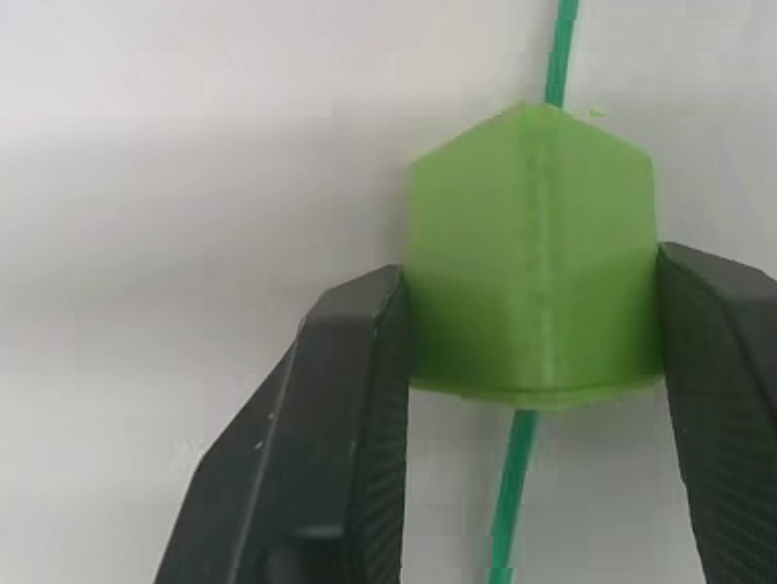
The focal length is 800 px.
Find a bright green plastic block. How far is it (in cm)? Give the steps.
Pixel: (530, 212)
Opposite edges: (528, 105), (533, 407)
Size in the image = sqrt((533 - 528)**2 + (407 - 105)**2) = 302 px
Actual size ~ 3.1 cm
Depth = focal length * actual size / size in the image = 800 * 3.1 / 302 = 8.2 cm
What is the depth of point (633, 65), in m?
0.11
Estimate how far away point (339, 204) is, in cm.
10.5
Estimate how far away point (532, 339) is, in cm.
8.1
